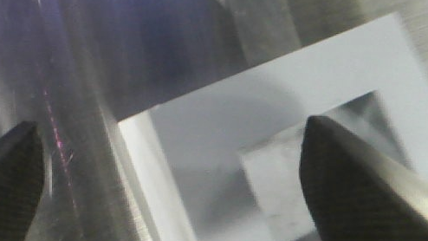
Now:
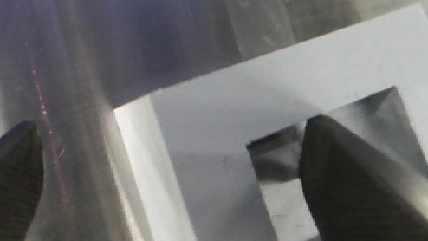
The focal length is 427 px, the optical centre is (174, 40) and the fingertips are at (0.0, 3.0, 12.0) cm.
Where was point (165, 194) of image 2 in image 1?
[167, 198]
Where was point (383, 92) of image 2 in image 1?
[364, 96]
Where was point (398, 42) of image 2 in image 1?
[379, 46]
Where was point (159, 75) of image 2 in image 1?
[163, 82]
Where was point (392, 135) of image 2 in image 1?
[375, 132]
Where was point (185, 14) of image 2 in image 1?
[187, 24]
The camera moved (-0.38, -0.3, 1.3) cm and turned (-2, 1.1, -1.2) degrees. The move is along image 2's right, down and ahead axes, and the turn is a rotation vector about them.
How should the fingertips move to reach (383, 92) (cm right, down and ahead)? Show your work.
Match in image 1: (364, 96)
Lens distortion: small
Corrected for the turn = (364, 96) rotated by (2, -1.1, 1.2) degrees = (352, 84)
Shift in x = 352 - 383 = -31 px
Pixels from centre = 352 - 174 = 178 px
Depth = (focal length * move right - pixels from centre * move ahead) / shift = (427 * (-0.38) - 178 * 1.3) / (-31) = (-162.26 - 231.4) / (-31) = -393.66 / (-31) = 12.7 cm
Right of the camera = (x - centre x) * depth / focal length = (383 - 174) * 12.7 / 427 = 6.2 cm
Down from the camera = (y - centre y) * depth / focal length = (92 - 40) * 12.7 / 427 = 1.5 cm
From the fingertips = (right, down, depth) - fingertips = (6.2, 1.5, 12.7) - (0.0, 3.0, 12.0) = (6.2, -1.5, 0.7) cm
Is that point where the fingertips would close? no
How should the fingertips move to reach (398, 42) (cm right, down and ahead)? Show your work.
Match in image 1: (379, 46)
Lens distortion: small
Corrected for the turn = (379, 46) rotated by (2, -1.1, 1.2) degrees = (369, 35)
Shift in x = 369 - 398 = -29 px
Pixels from centre = 369 - 174 = 195 px
Depth = (focal length * move right - pixels from centre * move ahead) / shift = (427 * (-0.38) - 195 * 1.3) / (-29) = (-162.26 - 253.5) / (-29) = -415.76 / (-29) = 14.3 cm
Right of the camera = (x - centre x) * depth / focal length = (398 - 174) * 14.3 / 427 = 7.5 cm
Down from the camera = (y - centre y) * depth / focal length = (42 - 40) * 14.3 / 427 = 0.1 cm
From the fingertips = (right, down, depth) - fingertips = (7.5, 0.1, 14.3) - (0.0, 3.0, 12.0) = (7.5, -2.9, 2.3) cm
Is that point where the fingertips would close? no
